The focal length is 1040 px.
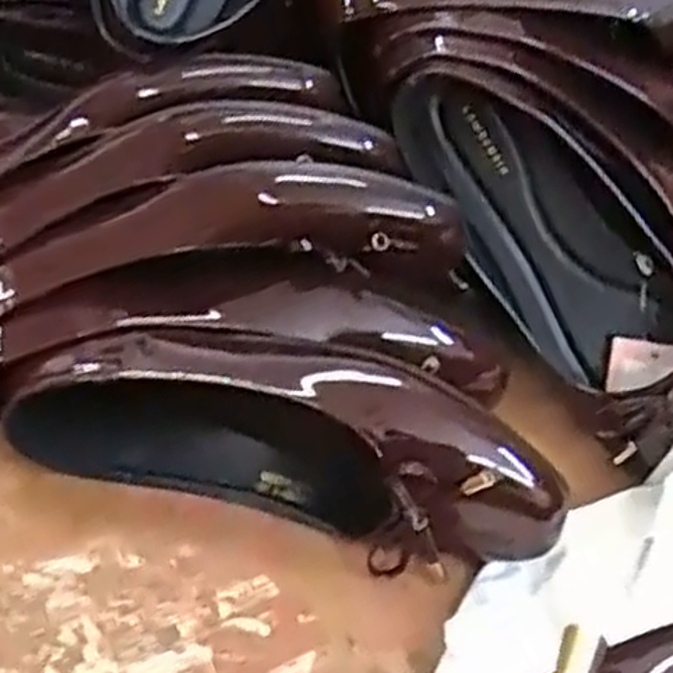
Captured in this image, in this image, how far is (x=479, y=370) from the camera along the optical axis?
0.506 m

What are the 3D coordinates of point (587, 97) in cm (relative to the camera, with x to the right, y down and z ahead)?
(12.4, -11.9, 51.7)

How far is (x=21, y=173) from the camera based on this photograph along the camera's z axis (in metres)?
0.491

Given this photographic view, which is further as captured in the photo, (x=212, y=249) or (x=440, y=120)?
(x=440, y=120)

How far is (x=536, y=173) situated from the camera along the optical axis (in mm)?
517

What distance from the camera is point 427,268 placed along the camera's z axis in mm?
487

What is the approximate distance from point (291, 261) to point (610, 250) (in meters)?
0.166

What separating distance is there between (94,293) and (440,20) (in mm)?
207

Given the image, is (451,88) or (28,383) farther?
(451,88)

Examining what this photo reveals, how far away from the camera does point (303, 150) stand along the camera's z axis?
1.524ft

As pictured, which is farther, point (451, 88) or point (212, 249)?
point (451, 88)

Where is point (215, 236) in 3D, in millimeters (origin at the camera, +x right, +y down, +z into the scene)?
(-53, -44, 455)

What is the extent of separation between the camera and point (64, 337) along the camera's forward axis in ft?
1.493

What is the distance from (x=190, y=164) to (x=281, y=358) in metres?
0.097

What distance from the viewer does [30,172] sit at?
0.490m

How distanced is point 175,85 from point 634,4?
0.780 feet

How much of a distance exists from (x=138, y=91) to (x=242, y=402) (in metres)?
0.155

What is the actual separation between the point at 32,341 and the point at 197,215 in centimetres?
9.3

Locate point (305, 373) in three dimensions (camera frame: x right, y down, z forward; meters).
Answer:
(-0.014, 0.016, 0.458)

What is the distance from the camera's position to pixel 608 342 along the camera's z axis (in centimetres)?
50.9

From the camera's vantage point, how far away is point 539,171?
51.6cm
